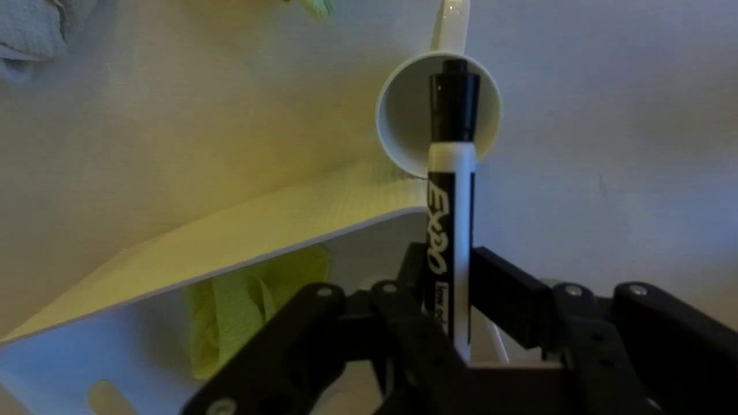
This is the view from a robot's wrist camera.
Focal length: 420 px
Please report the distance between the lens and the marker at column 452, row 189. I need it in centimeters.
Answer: about 14.2 centimeters
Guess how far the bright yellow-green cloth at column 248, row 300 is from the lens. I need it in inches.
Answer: about 17.2 inches
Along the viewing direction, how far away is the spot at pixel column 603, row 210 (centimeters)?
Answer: about 40.8 centimeters
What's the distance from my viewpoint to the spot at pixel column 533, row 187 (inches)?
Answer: about 15.9 inches
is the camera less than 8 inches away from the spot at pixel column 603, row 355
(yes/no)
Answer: yes
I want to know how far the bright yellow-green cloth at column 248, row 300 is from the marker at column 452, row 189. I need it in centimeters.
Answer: about 34.7 centimeters
